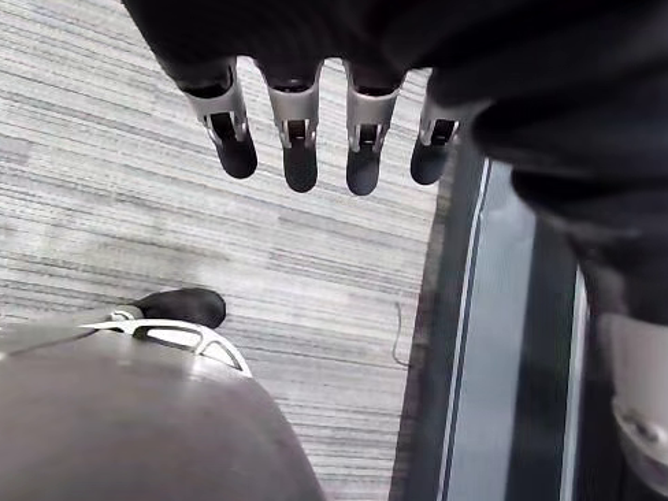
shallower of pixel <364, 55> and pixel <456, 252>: pixel <364, 55>
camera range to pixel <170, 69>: 9.9 centimeters
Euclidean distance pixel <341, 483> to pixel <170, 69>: 61.9 centimeters
